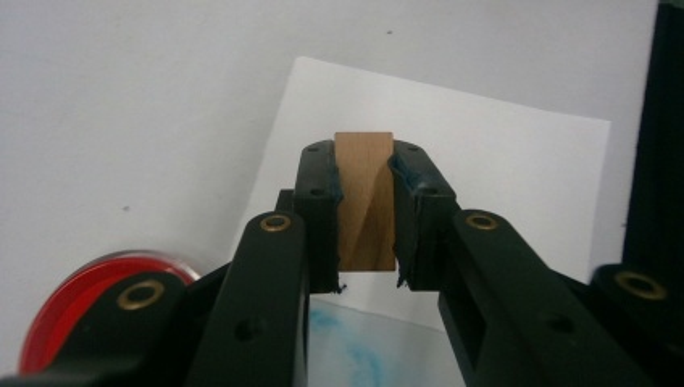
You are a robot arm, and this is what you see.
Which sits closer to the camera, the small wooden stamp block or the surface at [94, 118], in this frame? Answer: the small wooden stamp block
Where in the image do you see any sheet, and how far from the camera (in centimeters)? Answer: [486, 179], 15 centimeters
